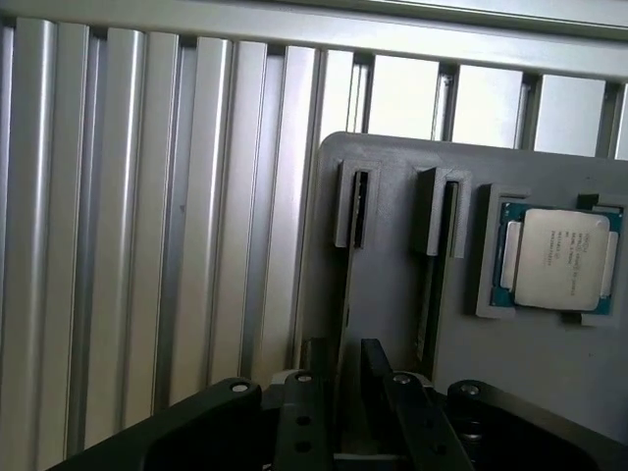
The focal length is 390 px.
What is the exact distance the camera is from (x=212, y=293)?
0.604 feet

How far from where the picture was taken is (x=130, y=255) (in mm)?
182

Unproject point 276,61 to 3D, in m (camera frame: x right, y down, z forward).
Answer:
(-0.017, -0.084, 0.180)

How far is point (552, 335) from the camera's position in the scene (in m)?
0.178

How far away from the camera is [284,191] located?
18.1cm

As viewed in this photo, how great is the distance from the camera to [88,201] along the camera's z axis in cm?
18.0

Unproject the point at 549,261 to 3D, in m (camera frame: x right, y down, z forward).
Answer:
(0.100, 0.009, 0.162)

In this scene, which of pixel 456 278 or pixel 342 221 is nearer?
pixel 342 221

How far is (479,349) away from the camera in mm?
178

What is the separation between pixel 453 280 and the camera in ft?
0.575

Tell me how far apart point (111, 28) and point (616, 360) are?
280mm

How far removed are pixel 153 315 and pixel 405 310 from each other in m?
0.118

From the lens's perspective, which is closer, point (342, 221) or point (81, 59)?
point (342, 221)

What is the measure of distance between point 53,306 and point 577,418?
0.254 metres

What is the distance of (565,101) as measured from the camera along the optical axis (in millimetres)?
180

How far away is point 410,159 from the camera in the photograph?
172 millimetres

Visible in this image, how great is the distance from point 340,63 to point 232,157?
0.067 m

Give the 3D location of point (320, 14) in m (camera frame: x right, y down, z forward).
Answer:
(0.003, -0.105, 0.179)

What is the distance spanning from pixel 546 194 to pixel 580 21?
0.083 metres

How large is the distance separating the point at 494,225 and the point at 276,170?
0.099 meters
